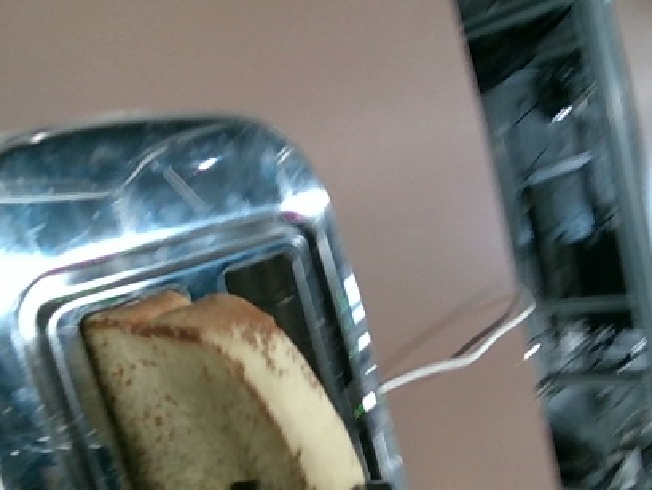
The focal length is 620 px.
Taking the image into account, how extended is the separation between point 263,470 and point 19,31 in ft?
1.012

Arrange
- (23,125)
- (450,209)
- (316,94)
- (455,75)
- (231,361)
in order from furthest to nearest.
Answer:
(455,75) > (450,209) > (316,94) > (23,125) > (231,361)

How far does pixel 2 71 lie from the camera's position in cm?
34.3

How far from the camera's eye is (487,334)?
0.678 meters

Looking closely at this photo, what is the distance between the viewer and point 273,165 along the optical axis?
23.1cm

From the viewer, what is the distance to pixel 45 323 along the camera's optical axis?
163mm

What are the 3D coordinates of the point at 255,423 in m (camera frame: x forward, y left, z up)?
(0.148, 0.017, -0.043)

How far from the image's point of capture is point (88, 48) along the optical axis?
1.255 ft

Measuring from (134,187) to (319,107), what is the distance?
1.171 ft

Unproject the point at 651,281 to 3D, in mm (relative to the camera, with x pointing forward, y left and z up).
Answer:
(1213, -659, -74)

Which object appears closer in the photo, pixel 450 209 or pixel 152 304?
pixel 152 304

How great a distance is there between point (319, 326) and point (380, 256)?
32.5cm

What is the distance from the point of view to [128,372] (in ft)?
0.559

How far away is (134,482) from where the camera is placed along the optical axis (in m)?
0.176

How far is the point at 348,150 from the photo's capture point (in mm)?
548

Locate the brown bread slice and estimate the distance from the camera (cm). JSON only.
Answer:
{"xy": [214, 433], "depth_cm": 15.9}

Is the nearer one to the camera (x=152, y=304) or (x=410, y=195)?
(x=152, y=304)

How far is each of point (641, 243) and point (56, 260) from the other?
1.259m
